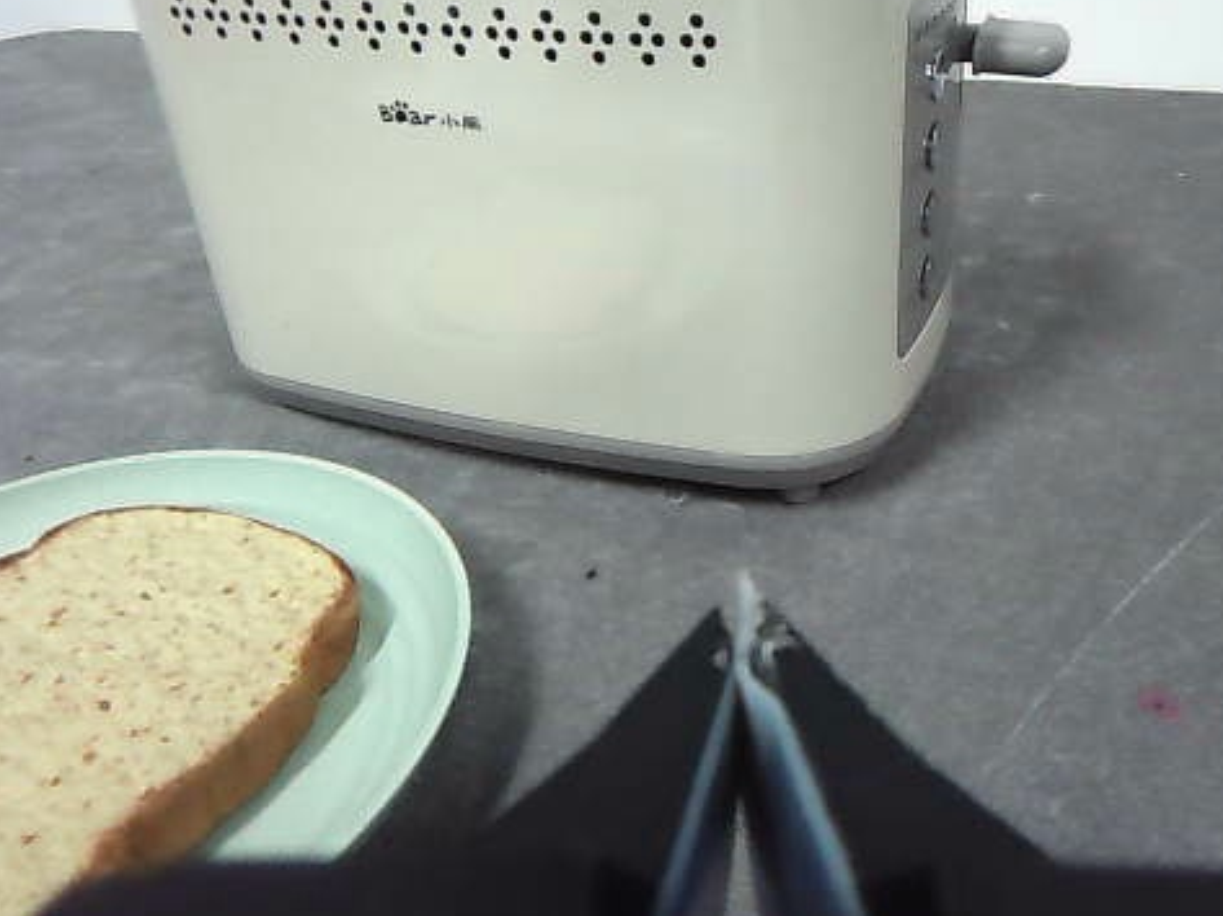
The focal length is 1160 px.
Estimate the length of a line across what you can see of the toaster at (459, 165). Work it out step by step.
True span ≈ 24.3 cm
Edges: (182, 174), (957, 150)
Apparent span = √((957 - 182)² + (174 - 150)²) = 775 px
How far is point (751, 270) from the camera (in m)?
0.321
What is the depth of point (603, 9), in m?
0.291
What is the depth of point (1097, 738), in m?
0.283
